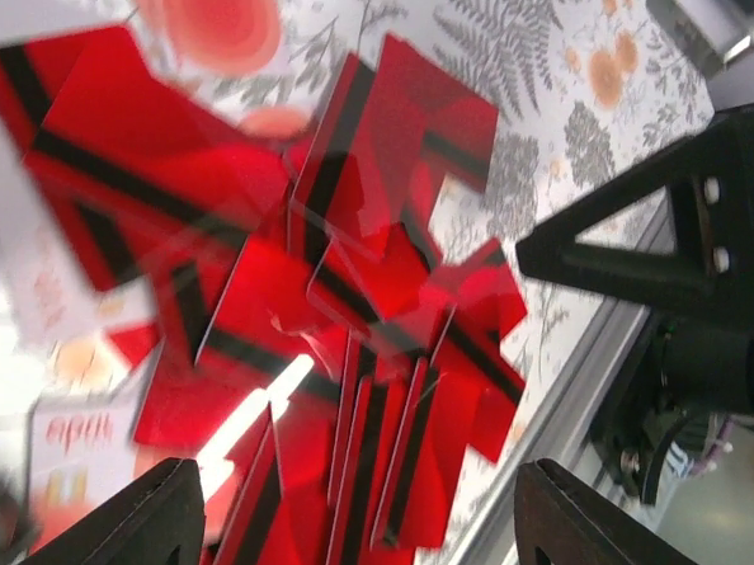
<question>The gripper needs to line up with the red VIP card seen at (444, 396); what side-to-side move does that take in meters? Answer in JSON. Positive means left.</question>
<answer>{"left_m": -0.042}</answer>
